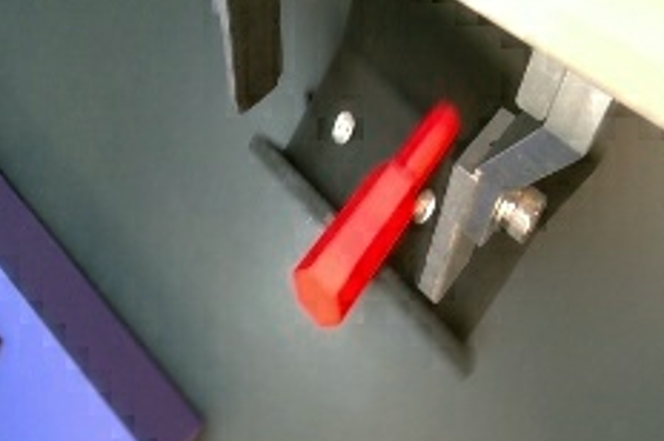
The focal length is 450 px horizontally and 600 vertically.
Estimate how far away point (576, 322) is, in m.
0.214
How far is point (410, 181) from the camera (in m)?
0.183
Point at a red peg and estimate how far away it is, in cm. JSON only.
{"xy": [356, 244], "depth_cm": 16.5}
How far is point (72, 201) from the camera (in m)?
0.285
